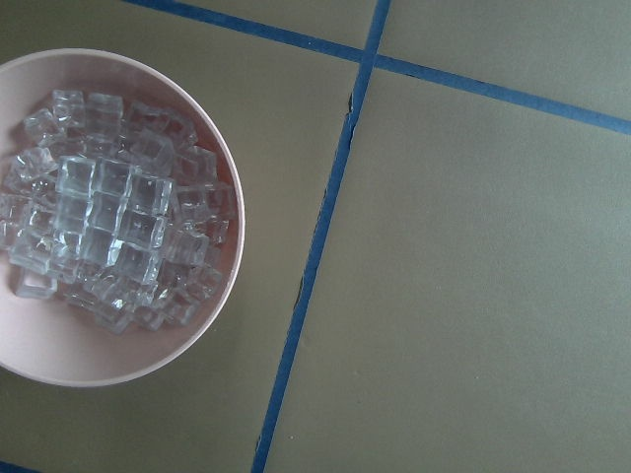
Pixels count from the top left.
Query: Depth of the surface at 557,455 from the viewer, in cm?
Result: 37.1 cm
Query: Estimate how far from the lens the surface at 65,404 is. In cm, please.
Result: 37.5 cm
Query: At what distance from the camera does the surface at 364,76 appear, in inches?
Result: 14.0 in
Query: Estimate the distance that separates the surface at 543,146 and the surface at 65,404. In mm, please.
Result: 439 mm
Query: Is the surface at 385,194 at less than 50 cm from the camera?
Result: yes
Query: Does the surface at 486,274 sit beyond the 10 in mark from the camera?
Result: yes
